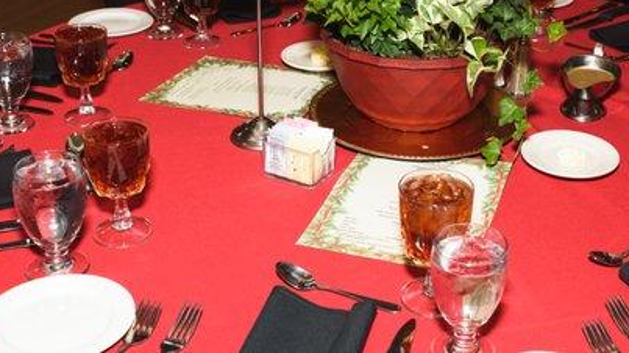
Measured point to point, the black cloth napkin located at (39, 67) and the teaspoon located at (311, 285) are 0.74 m apart.
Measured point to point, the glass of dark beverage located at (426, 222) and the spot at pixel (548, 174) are 0.31 m apart.
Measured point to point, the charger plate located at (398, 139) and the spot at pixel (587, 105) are 0.31 m apart.
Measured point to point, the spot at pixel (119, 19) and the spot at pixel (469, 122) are 0.74 m apart.
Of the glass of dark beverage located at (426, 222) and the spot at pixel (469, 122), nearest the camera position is the glass of dark beverage located at (426, 222).
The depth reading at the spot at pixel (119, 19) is 2.48 m.
